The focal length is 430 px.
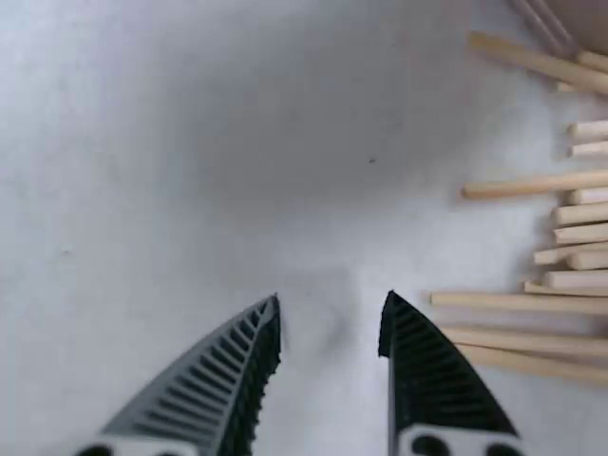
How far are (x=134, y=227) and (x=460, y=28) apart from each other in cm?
12.6

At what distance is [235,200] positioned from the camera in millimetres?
143

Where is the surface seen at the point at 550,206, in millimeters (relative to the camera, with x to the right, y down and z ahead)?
(79, -5, 135)

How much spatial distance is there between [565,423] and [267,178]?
0.393ft

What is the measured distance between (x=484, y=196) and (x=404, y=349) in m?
0.059

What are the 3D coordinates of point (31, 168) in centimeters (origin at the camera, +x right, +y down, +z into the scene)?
(-9.0, -1.9, 14.9)

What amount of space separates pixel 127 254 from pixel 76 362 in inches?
1.55

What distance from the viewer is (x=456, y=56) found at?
14.1 centimetres

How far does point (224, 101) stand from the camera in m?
0.146

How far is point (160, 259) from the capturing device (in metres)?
0.144

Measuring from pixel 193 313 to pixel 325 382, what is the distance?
48 millimetres

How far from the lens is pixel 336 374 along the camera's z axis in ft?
0.452

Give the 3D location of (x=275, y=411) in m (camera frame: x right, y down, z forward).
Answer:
(-0.006, 0.060, 0.139)

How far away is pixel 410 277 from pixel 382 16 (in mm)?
86

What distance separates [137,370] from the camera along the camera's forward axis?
0.467 feet

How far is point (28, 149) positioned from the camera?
5.91 inches

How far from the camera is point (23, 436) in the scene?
0.143m

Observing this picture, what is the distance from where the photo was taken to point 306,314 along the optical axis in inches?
5.49
